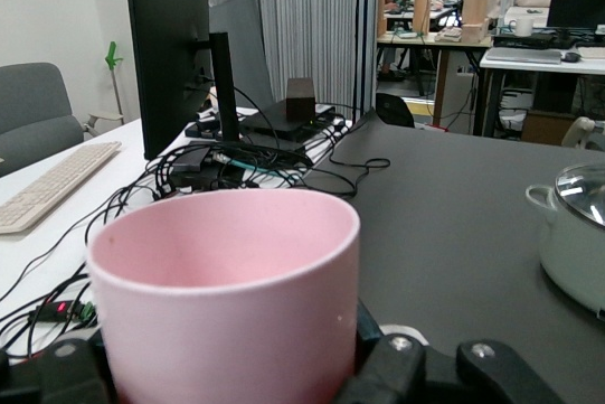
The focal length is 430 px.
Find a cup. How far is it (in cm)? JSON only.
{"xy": [225, 288], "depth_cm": 8.6}
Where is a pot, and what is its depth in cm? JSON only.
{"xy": [586, 207], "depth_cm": 56.6}
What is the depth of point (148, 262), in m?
0.13
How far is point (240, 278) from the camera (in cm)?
14.9
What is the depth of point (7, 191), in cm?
102.6
